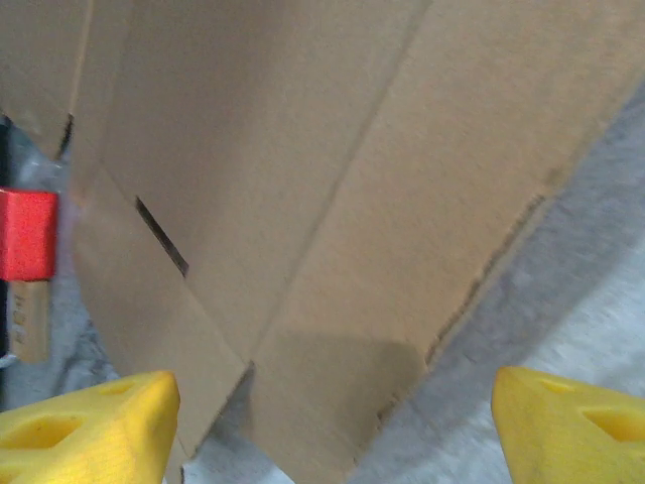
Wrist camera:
**Would the wooden block @ (x=27, y=296) be cut away before the middle if you cropped the photo bit by bit from its right side?**
No

**The wooden block @ (x=27, y=296) would end up on which side, right or left, if the picture were turned through 360°?**
Left

**If a horizontal line swept down the image from its top edge, which would it touch first, the wooden block @ (x=27, y=296) or the red block @ (x=27, y=211)?**
The red block

